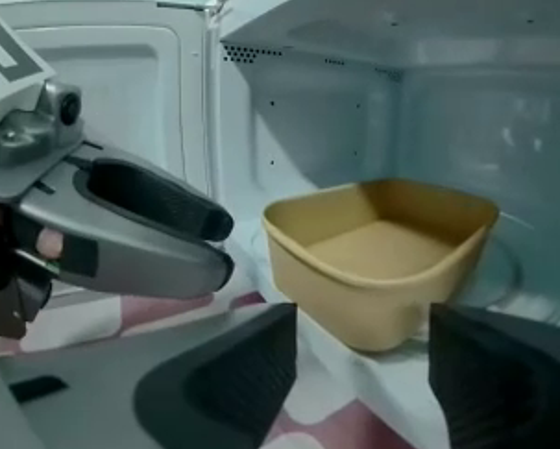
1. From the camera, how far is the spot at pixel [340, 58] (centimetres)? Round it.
27
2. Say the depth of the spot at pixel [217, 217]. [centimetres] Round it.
20
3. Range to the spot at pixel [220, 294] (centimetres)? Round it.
26
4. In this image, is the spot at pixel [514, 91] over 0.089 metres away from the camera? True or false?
true
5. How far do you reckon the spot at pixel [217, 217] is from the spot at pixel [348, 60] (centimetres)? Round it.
23
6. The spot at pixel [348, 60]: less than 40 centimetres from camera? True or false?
true
